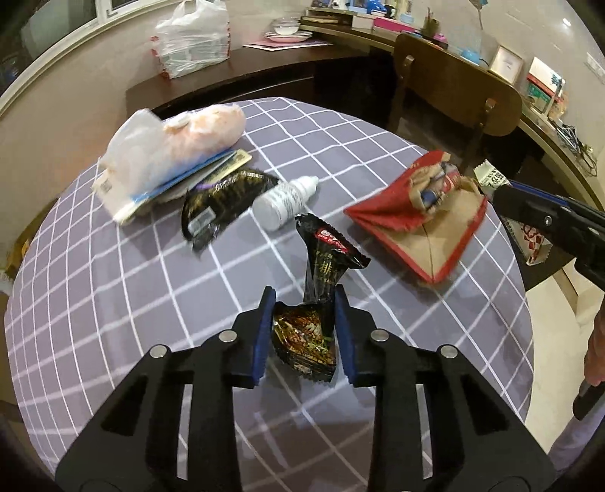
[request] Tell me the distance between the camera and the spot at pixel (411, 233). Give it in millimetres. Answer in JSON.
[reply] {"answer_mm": 129}
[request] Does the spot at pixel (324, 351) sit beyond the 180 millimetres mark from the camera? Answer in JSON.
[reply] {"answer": false}
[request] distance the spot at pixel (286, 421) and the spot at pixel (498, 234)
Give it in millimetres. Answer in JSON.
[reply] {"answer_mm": 238}
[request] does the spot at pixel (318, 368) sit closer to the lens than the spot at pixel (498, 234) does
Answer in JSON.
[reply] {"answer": true}
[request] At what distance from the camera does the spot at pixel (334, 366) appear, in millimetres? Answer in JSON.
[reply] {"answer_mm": 102}
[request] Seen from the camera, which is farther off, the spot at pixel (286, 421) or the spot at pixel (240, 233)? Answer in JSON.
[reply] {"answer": "spot at pixel (240, 233)"}
